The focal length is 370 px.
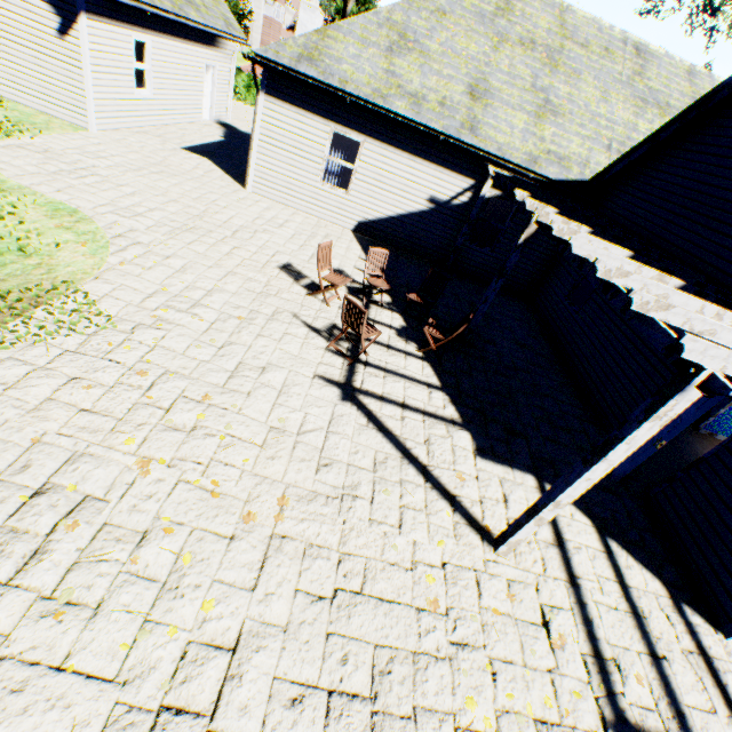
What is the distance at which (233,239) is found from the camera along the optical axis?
873cm

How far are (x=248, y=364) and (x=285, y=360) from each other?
1.96 ft

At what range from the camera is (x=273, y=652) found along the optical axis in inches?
121

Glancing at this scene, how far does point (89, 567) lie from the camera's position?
3.09m

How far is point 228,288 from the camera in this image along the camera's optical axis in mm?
7035

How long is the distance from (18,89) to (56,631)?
15064 millimetres

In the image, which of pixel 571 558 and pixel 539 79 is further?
pixel 539 79

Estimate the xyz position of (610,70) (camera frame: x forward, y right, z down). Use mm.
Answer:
(11758, 7845, -9498)

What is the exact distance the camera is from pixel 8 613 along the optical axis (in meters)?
2.73

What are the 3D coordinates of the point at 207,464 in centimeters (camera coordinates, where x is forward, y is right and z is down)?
(415, -180, 112)

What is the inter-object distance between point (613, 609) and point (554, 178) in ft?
34.1

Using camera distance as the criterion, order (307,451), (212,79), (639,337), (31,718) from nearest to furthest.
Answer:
(31,718), (307,451), (639,337), (212,79)

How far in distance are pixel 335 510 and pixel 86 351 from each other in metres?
3.85

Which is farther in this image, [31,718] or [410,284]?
[410,284]

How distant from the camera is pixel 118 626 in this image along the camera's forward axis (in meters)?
2.87

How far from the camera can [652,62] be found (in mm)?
12219

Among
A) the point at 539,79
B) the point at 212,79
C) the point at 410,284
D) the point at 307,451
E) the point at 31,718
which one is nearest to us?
the point at 31,718

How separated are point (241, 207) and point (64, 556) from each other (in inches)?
379

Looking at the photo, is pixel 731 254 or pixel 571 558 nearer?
pixel 571 558

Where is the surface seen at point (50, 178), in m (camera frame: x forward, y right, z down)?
(8.03, -6.91, -4.10)

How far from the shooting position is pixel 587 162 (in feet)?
35.1

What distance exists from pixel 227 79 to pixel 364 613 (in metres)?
22.6

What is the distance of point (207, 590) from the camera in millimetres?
3240
